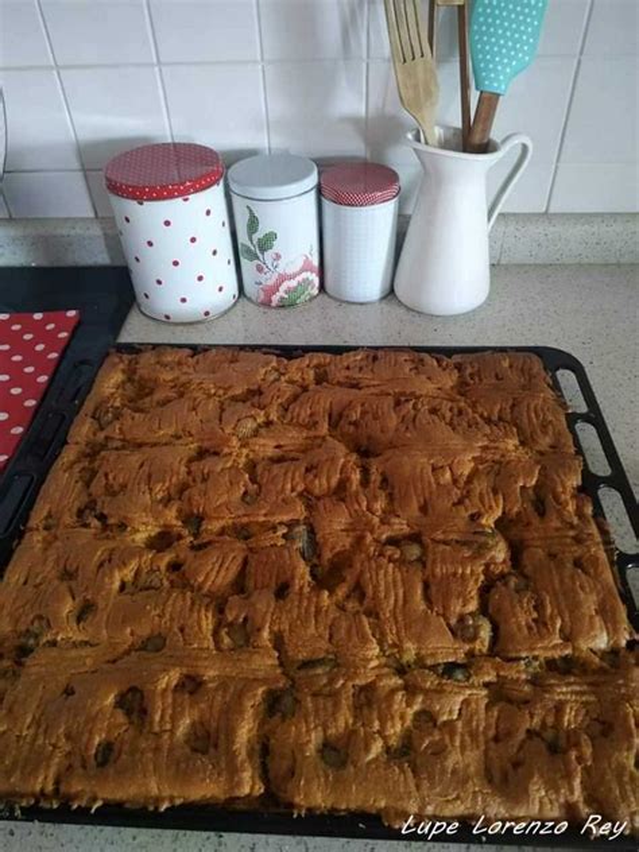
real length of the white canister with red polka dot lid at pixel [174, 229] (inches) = 7.3
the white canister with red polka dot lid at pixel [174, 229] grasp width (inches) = 4.4
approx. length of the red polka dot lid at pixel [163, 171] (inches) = 4.7
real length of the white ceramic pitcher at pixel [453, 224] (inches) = 7.5
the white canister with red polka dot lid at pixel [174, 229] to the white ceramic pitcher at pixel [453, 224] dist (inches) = 11.2
